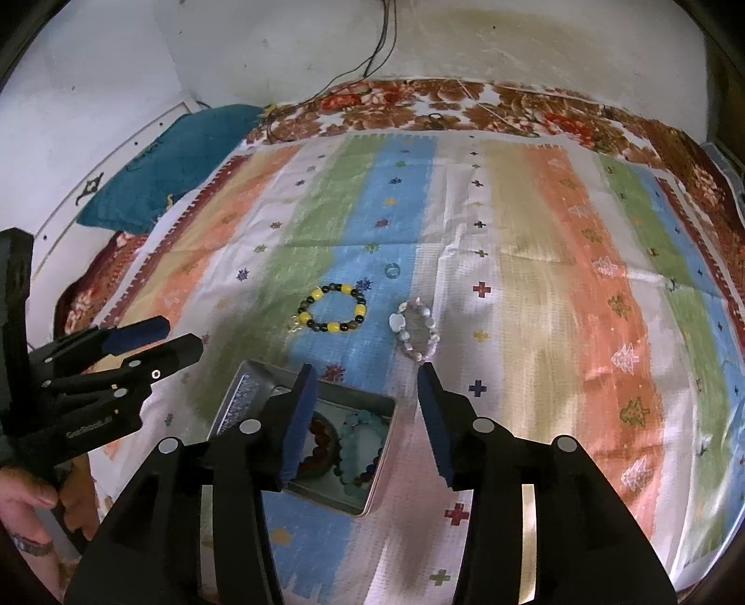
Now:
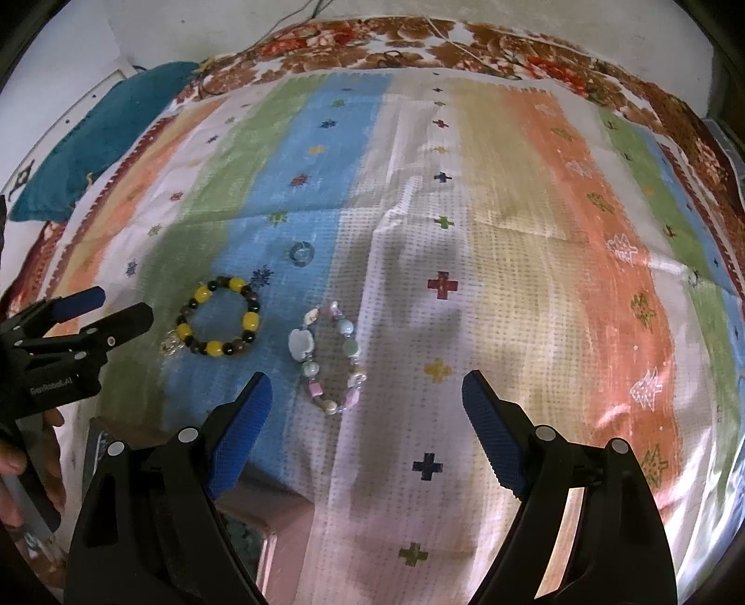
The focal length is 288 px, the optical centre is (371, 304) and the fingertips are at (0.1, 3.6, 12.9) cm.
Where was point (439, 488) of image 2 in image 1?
[486, 401]
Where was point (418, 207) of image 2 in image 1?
[465, 244]
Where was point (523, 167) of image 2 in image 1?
[534, 213]
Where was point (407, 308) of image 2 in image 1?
[461, 302]
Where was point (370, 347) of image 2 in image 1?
[440, 324]
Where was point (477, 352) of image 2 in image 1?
[503, 325]
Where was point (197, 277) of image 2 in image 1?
[310, 283]
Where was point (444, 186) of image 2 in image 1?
[481, 230]
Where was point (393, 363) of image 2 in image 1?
[455, 332]
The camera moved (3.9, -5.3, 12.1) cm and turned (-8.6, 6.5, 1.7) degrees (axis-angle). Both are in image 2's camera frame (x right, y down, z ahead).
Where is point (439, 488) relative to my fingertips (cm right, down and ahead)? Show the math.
Match in image 1: (486, 401)
Lens distortion: too large to triangulate
Depth by eye: about 13.2 cm
Right of the camera: about 3.8 cm
Down from the camera: about 10.2 cm
From the fingertips = (right, down, depth) - fingertips = (3.8, 10.2, 13.2) - (0.1, 3.6, 12.9) = (3.7, 6.6, 0.3) cm
Between the fingers? no
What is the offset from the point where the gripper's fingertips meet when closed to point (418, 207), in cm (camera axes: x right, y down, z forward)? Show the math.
Match in image 1: (465, 244)
Lens distortion: too large to triangulate
Depth by eye: about 22.4 cm
Right of the camera: about 3.9 cm
Down from the camera: about -7.9 cm
From the fingertips = (right, down, depth) - fingertips = (3.9, -7.9, 22.4) - (0.1, 3.6, 12.9) = (3.8, -11.5, 9.5) cm
Between the fingers? no
